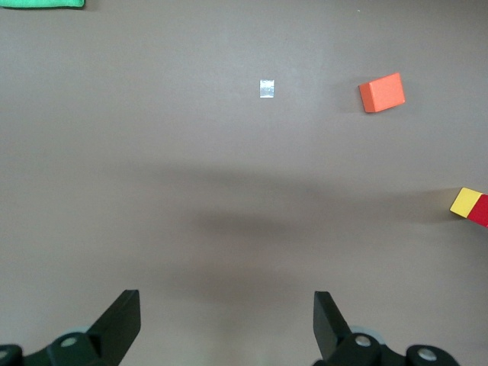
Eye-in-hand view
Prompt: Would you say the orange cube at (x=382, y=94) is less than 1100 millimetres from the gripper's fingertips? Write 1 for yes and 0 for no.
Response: 1

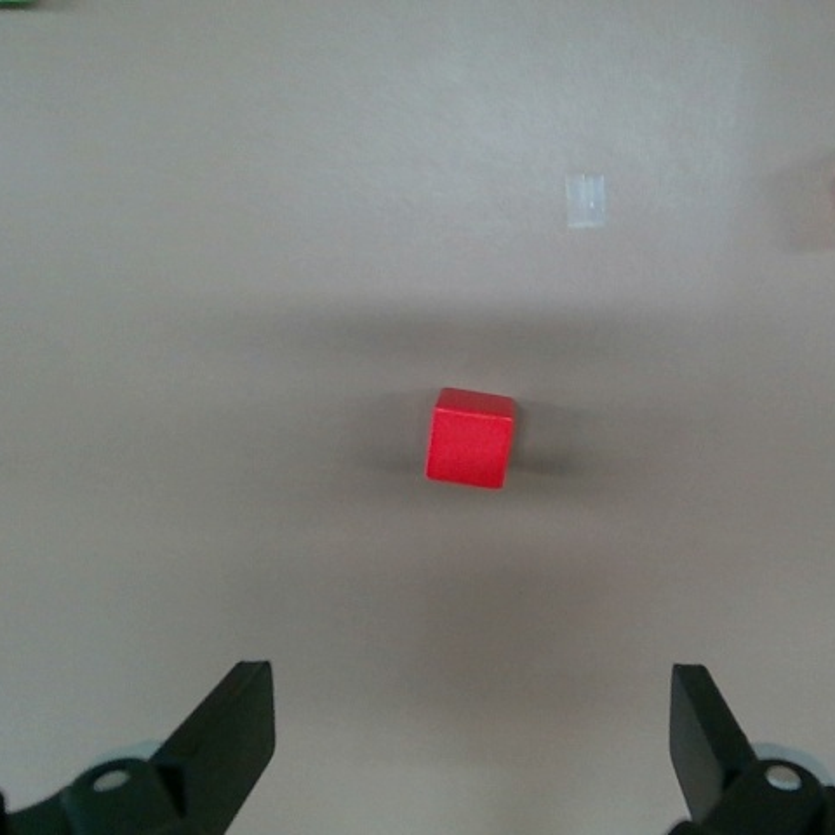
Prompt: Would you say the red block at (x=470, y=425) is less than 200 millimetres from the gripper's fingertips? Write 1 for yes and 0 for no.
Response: 0

